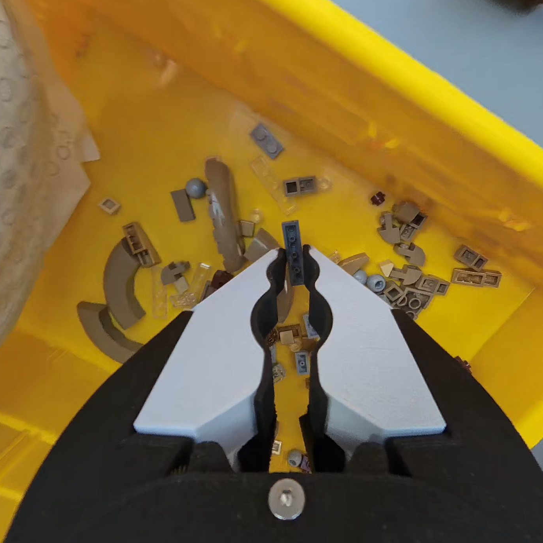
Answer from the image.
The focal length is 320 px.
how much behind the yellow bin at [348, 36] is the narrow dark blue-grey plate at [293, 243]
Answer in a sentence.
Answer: My estimate is 3.3 inches.
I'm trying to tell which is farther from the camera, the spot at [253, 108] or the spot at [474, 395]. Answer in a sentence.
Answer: It's the spot at [253, 108].
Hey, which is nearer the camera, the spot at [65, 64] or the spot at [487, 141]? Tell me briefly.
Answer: the spot at [487, 141]
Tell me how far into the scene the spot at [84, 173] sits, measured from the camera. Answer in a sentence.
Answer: It's 6.5 inches away.
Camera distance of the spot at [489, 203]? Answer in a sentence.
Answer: The camera is 3.5 inches from the spot at [489, 203].
